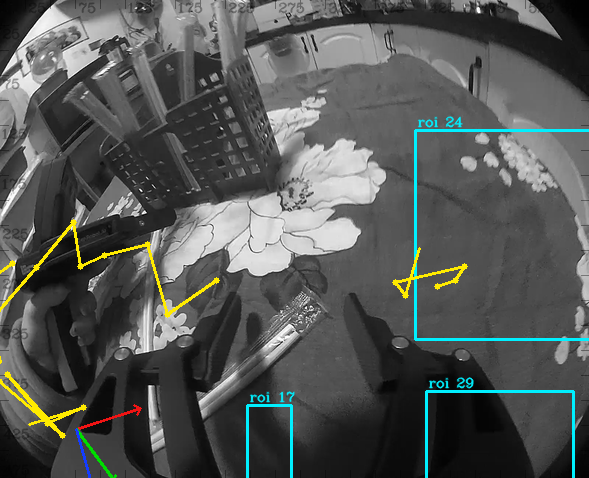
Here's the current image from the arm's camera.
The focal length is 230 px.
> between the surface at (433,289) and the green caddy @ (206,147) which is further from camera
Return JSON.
{"answer": "green caddy @ (206,147)"}
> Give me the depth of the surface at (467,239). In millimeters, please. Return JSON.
{"answer_mm": 117}
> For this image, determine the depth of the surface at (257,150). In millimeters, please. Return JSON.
{"answer_mm": 176}
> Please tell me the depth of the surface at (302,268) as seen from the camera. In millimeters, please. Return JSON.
{"answer_mm": 146}
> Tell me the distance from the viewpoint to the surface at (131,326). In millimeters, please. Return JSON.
{"answer_mm": 156}
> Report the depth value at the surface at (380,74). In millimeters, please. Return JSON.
{"answer_mm": 311}
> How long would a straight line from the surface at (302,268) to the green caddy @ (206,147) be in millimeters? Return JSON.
{"answer_mm": 130}
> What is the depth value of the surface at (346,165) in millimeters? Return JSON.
{"answer_mm": 187}
